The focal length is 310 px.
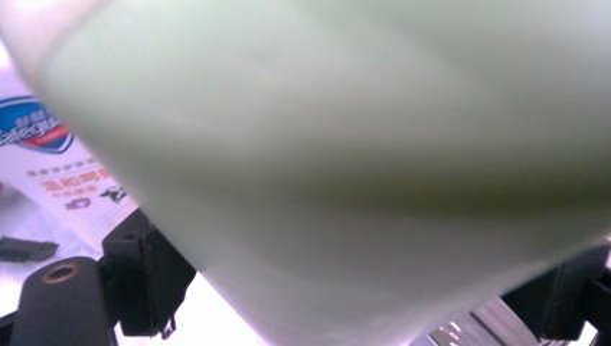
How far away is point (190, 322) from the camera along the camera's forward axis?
0.843ft

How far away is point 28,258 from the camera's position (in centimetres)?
26.9

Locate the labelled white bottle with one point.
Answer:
(58, 162)

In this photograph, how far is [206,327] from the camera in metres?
0.26

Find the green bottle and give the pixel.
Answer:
(360, 144)
